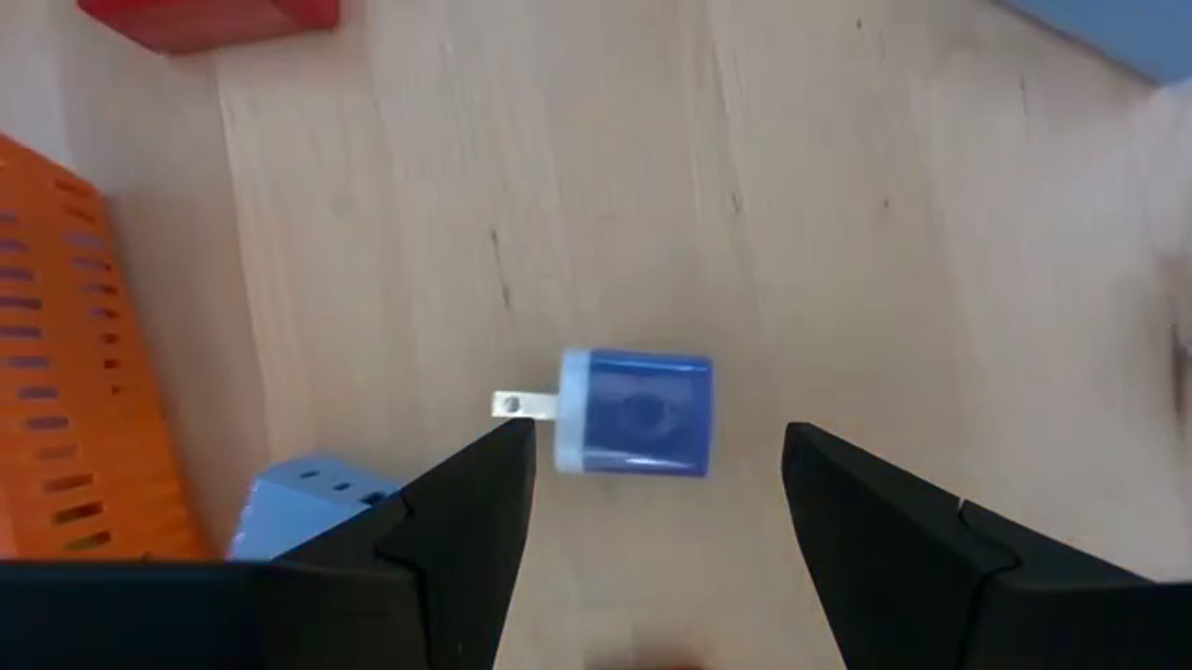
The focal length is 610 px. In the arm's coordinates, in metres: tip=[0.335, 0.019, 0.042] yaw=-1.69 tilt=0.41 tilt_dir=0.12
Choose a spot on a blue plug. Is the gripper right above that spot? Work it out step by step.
Blue plug: pixel (634, 414)
Where the gripper would land: (659, 433)
Gap right in the image ≈ -0.006 m
Gap up in the image ≈ 0.004 m
Image right, in the arm's axes = (cos(yaw), sin(yaw)) = (cos(-1.69), sin(-1.69)) = (-0.119, -0.993)
Image up, in the arm's axes = (-sin(yaw), cos(yaw)) = (0.993, -0.119)
Move = gap right × image right + gap up × image up = -0.006 × (-0.119, -0.993) + 0.004 × (0.993, -0.119) = (0.005, 0.005) m
Target = tip + move = (0.335, 0.019) + (0.005, 0.005) = (0.340, 0.024) m
Distance to move = √(0.005² + 0.005²) = 0.007 m
Lined up (within 0.02 m)? 0.007 < 0.02, so yes
